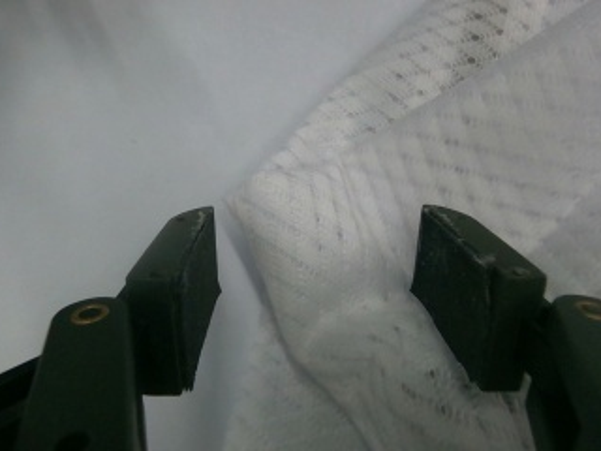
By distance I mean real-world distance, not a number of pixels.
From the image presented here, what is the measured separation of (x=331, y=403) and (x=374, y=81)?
0.341ft

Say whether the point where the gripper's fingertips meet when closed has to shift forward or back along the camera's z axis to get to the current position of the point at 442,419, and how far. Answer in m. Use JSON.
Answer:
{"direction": "back", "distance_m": 0.029}

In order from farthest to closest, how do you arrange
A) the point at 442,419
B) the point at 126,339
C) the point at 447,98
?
the point at 447,98 > the point at 442,419 > the point at 126,339

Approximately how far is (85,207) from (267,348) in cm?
7.8

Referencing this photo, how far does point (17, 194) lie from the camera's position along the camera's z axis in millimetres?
139

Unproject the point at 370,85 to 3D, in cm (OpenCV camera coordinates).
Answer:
(2.4, -4.8, 14.1)

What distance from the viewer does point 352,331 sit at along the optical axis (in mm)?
105

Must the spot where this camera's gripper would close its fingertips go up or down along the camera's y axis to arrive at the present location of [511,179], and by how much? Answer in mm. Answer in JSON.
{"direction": "up", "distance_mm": 23}

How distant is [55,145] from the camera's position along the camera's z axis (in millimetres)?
146

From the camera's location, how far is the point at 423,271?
0.303 feet

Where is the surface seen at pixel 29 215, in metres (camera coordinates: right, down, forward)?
(-0.092, -0.004, 0.136)

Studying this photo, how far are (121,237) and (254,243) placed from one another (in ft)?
0.146

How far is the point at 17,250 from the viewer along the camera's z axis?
13.2cm

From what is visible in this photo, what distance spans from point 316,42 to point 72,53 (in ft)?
0.322

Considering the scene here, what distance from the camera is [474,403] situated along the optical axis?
0.271ft

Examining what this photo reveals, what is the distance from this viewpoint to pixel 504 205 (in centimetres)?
12.2

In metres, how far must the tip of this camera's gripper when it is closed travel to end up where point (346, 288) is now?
0.010

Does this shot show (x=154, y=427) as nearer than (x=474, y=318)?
No

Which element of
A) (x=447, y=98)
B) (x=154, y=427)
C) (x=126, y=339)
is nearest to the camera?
(x=126, y=339)

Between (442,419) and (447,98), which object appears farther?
(447,98)

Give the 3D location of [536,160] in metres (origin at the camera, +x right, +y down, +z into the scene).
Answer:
(0.073, -0.020, 0.127)

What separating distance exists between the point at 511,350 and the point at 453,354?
0.017m

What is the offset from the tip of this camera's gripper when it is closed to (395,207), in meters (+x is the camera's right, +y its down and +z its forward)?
(0.021, -0.014, 0.008)

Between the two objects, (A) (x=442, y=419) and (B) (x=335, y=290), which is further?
(B) (x=335, y=290)

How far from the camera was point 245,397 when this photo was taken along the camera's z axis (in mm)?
111

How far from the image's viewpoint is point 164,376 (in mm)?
72

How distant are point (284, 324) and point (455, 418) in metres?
0.050
